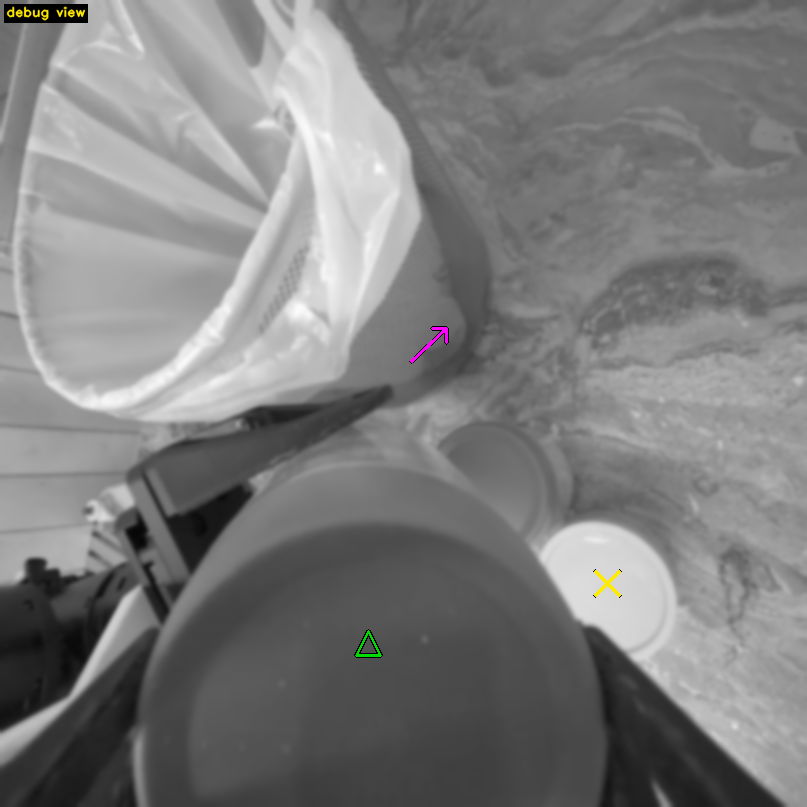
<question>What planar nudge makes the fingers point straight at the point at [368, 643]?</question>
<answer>left 1 mm / up 24 mm</answer>
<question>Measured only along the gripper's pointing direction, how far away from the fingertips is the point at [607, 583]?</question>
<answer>142 mm</answer>
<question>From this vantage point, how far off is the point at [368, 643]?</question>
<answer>71 mm</answer>
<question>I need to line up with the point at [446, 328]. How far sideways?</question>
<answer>right 57 mm</answer>
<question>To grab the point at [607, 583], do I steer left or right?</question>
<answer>right</answer>
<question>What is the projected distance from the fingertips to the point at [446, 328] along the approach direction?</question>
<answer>303 mm</answer>
